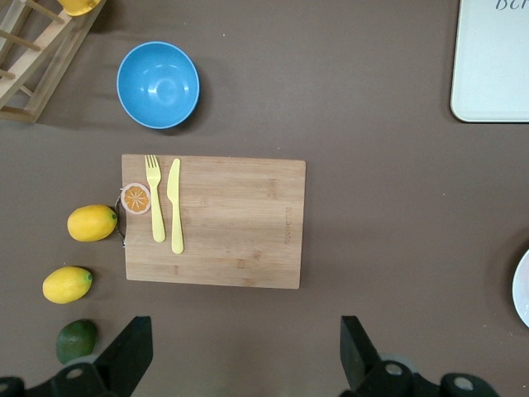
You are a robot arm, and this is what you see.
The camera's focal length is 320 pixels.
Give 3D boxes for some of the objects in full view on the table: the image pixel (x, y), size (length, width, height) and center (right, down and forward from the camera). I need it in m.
- blue bowl: [158, 83]; [0.131, 0.125, 0.049]; [-0.174, -0.186, 0.541] m
- yellow lemon: [95, 222]; [0.075, 0.061, 0.061]; [-0.299, 0.040, 0.574] m
- yellow lemon: [66, 284]; [0.073, 0.061, 0.062]; [-0.356, 0.154, 0.593] m

